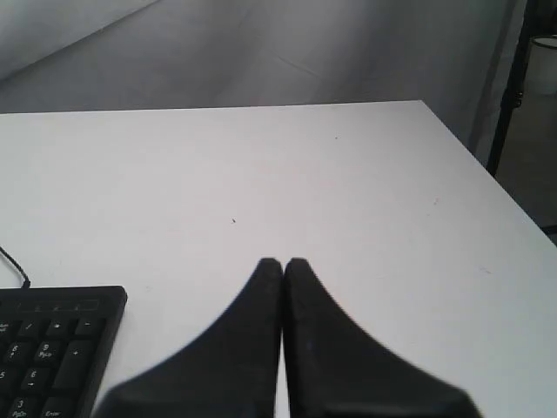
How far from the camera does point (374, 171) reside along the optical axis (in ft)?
1.56

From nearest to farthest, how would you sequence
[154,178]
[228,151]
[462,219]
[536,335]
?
[536,335]
[462,219]
[154,178]
[228,151]

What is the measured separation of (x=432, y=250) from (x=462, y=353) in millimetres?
102

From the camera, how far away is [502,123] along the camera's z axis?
841 millimetres

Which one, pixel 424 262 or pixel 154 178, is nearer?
pixel 424 262

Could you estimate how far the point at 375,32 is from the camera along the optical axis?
77.7 centimetres

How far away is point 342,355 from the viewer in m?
0.07

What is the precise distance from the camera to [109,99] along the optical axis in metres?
0.79

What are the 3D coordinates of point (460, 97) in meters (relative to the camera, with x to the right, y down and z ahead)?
(0.370, -0.192, 0.871)

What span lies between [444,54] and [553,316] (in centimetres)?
62.1

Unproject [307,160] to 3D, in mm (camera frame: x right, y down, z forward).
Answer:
(35, -37, 497)

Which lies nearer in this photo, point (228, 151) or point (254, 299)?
point (254, 299)

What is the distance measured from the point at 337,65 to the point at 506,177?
1049 mm

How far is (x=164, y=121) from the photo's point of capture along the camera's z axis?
0.58 meters

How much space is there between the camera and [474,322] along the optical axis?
0.31 meters

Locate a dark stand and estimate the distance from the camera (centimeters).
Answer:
(513, 77), 79.2 centimeters

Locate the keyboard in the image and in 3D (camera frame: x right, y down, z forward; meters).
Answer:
(52, 349), at (-0.138, 0.097, 0.267)

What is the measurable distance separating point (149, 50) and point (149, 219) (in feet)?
1.48

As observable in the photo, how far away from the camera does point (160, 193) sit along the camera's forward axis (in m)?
0.44
